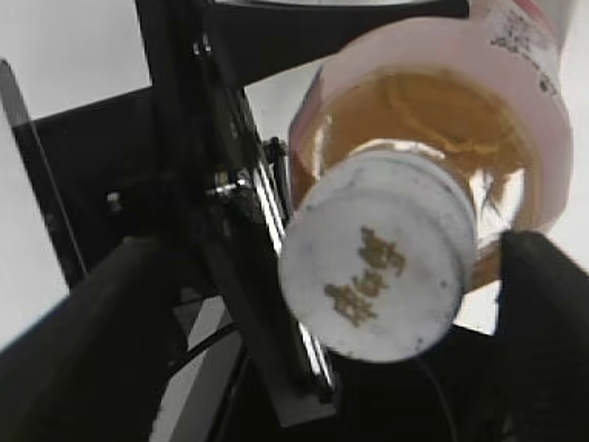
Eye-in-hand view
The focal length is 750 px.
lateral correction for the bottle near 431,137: right
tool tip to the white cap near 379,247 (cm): 2
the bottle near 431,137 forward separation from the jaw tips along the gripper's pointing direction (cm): 2
